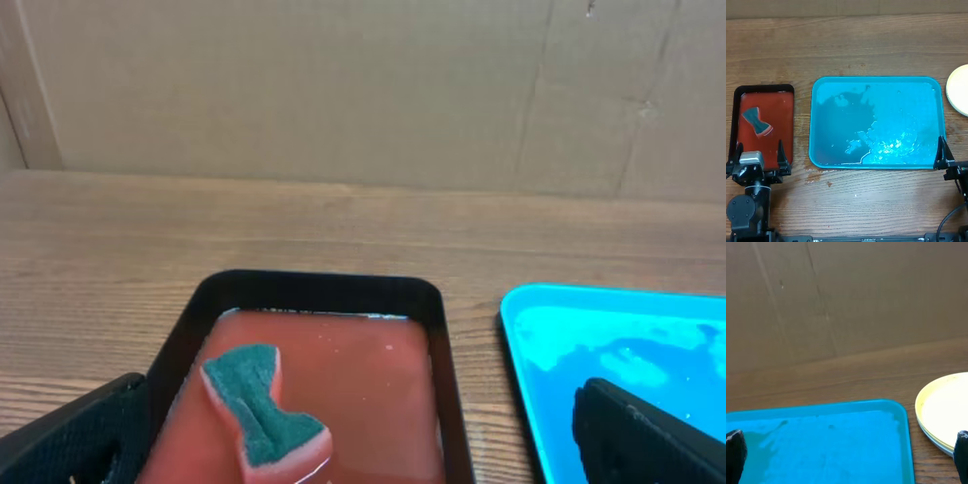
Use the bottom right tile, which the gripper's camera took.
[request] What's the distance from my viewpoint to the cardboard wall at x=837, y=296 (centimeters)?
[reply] 57.1 cm or so.
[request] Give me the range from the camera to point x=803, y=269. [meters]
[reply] 0.555 m.
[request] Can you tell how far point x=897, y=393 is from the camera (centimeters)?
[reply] Point x=897, y=393 sits about 42.0 cm away.
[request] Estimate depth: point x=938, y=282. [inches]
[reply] Its depth is about 20.4 in.
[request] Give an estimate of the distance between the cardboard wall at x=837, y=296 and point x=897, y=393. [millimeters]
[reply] It's about 304 mm.
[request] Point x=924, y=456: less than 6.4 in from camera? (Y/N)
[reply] N
